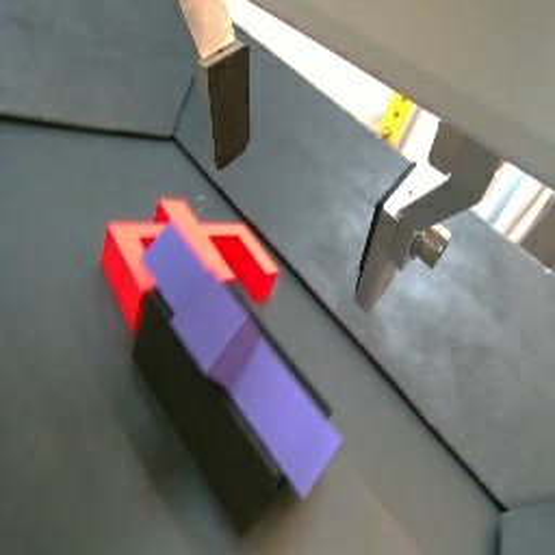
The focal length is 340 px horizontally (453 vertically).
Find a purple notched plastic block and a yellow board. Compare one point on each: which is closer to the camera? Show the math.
Purple notched plastic block: at (217, 330), depth ≈ 17.3 cm
Yellow board: at (399, 111), depth ≈ 51.0 cm
Comparison: 17.3 < 51.0
Answer: purple notched plastic block
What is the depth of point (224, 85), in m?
0.139
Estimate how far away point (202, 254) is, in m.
0.315
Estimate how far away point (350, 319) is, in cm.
40.3
